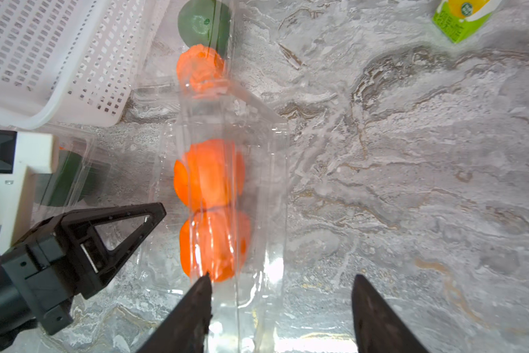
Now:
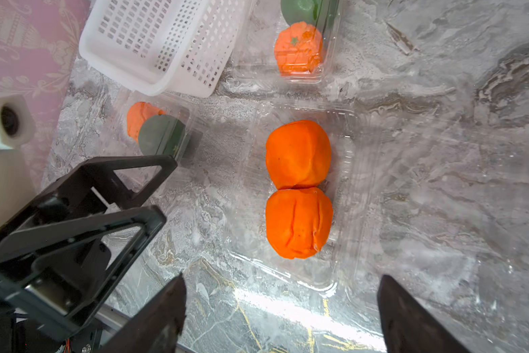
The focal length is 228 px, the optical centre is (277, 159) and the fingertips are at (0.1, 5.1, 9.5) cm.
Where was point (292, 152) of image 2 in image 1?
[207, 169]
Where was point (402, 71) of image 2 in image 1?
[296, 83]
